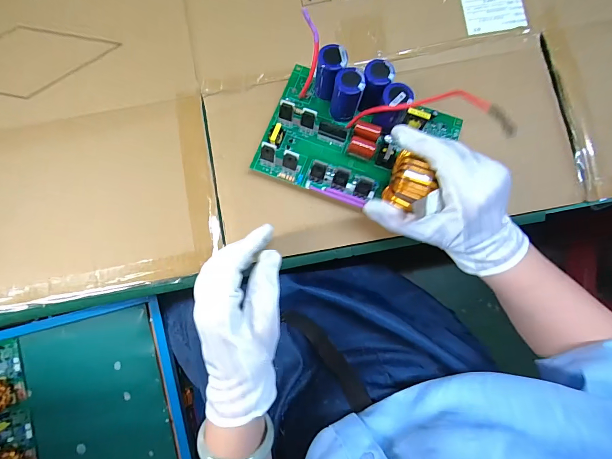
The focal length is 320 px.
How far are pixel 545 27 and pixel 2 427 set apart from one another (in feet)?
3.788

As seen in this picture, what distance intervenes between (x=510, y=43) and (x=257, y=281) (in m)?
0.387

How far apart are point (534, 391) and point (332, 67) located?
1.096 ft

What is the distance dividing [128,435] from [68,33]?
2.467ft

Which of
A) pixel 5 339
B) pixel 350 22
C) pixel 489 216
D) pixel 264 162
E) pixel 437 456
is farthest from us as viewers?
pixel 5 339

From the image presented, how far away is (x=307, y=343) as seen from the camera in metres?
0.444

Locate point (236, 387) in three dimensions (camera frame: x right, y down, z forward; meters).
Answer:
(-0.057, 0.129, 0.266)

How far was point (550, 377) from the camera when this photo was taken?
0.319m

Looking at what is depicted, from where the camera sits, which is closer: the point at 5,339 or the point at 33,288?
the point at 33,288

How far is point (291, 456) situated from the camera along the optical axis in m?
0.382

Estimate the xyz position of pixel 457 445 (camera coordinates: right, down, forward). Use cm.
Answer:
(11.8, 16.8, 25.5)

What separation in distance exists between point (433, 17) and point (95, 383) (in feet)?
2.964

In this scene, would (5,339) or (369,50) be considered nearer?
(369,50)

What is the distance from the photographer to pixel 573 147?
1.175ft

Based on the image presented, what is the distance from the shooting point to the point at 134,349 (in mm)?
702

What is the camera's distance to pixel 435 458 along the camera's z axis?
249 millimetres

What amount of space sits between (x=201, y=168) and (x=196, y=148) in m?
0.023

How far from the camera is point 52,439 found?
0.700 metres

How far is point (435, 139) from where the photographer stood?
0.276 meters

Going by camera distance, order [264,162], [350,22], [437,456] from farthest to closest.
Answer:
[350,22], [264,162], [437,456]

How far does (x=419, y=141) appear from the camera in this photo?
0.908 ft

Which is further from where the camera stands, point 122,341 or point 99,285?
point 122,341

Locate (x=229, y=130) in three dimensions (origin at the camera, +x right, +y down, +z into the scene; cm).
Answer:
(-8.7, -11.3, 36.7)
